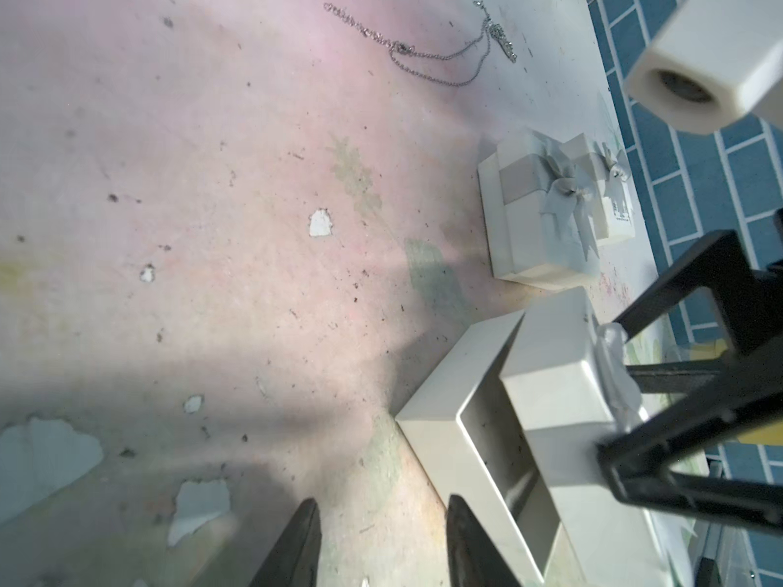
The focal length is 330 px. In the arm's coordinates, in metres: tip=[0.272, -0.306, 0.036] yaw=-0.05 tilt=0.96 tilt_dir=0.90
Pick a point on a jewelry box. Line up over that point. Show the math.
Jewelry box: at (437, 412)
Going straight down, the gripper lands at: (345, 489)
Offset right in the image ≈ 0.024 m
Offset up in the image ≈ 0.023 m
Image right, in the arm's axes = (cos(yaw), sin(yaw)) = (cos(-0.05), sin(-0.05)) = (0.999, -0.050)
Image up, in the arm's axes = (-sin(yaw), cos(yaw)) = (0.050, 0.999)
Move = offset right × image right + offset up × image up = 0.024 × (0.999, -0.050) + 0.023 × (0.050, 0.999) = (0.025, 0.022) m
New position = tip + move = (0.272, -0.306) + (0.025, 0.022) = (0.297, -0.284) m
Length of the move = √(0.025² + 0.022²) = 0.033 m
Lined up before moving (within 0.02 m)? 0.033 ≥ 0.02, so no
